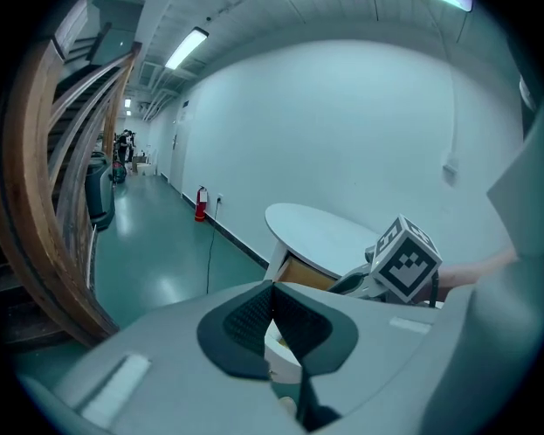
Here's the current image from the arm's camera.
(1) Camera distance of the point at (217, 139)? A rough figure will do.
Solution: The point at (217, 139) lies at roughly 140 cm from the camera.
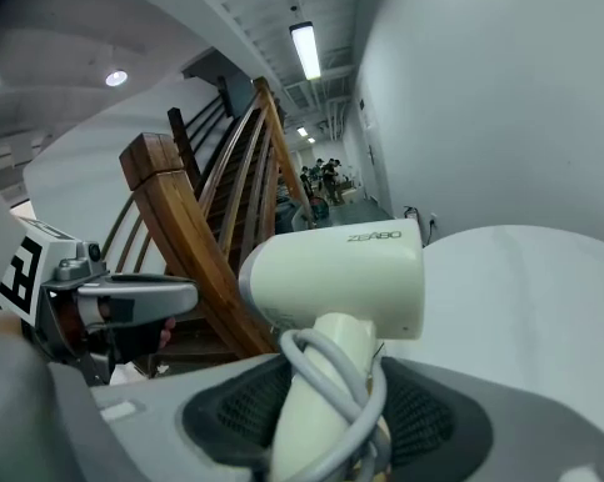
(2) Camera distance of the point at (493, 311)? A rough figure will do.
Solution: The point at (493, 311) lies at roughly 16 cm from the camera.
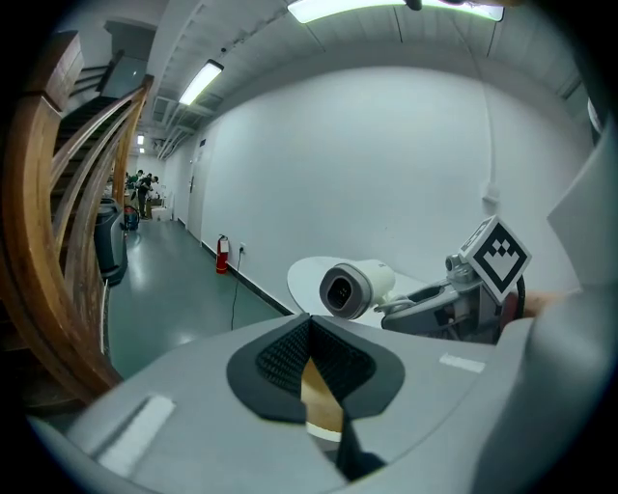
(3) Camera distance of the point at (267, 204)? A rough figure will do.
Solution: The point at (267, 204) lies at roughly 124 cm from the camera.
